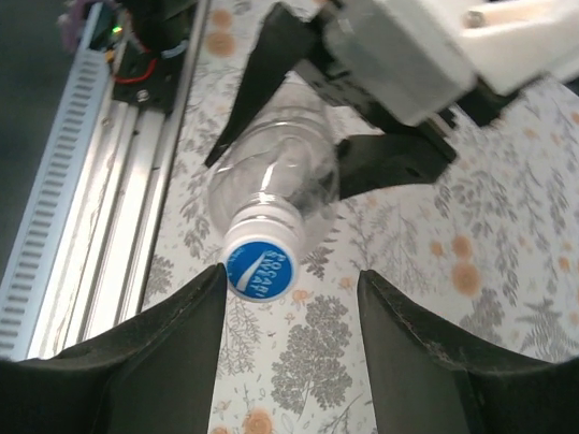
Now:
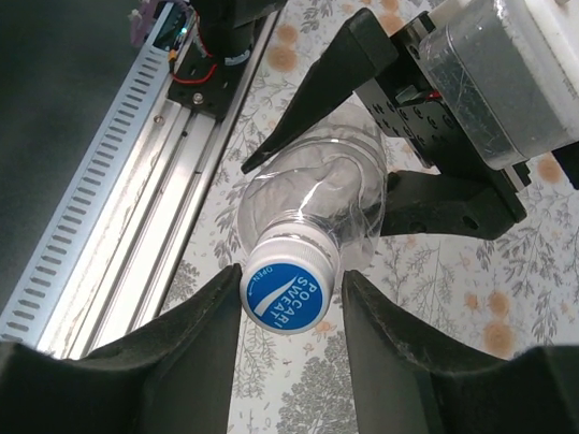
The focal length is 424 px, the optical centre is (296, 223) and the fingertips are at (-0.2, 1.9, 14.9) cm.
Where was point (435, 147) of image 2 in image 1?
[371, 111]
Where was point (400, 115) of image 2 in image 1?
[335, 87]
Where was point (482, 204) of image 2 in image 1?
[420, 154]
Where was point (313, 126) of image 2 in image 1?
[258, 113]
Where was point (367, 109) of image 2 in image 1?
[309, 84]
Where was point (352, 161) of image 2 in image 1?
[299, 140]
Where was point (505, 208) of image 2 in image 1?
[438, 154]
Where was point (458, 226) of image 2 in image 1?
[405, 177]
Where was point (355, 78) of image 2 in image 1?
[284, 64]
